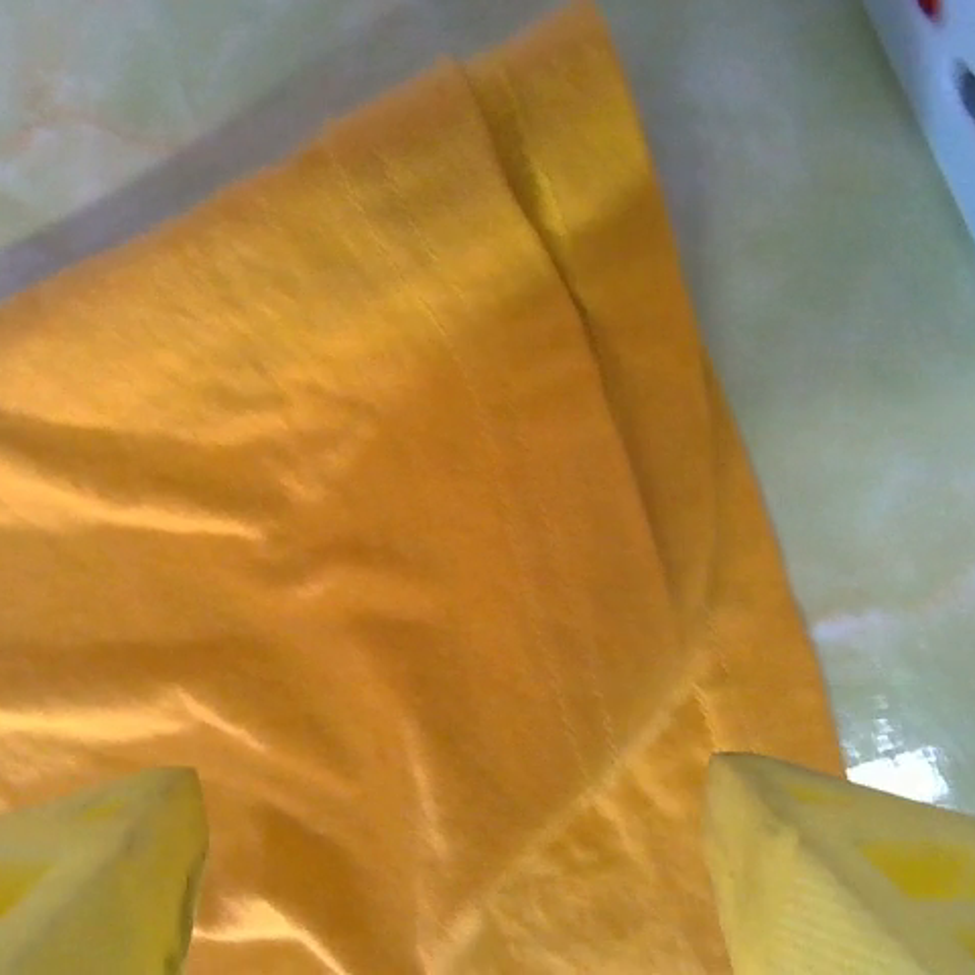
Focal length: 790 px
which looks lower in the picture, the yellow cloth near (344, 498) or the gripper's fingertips In the picture, the gripper's fingertips appear lower than the yellow cloth near (344, 498).
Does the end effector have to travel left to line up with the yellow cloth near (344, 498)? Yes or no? yes
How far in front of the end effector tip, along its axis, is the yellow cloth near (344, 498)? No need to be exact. Around 0.07 meters forward.
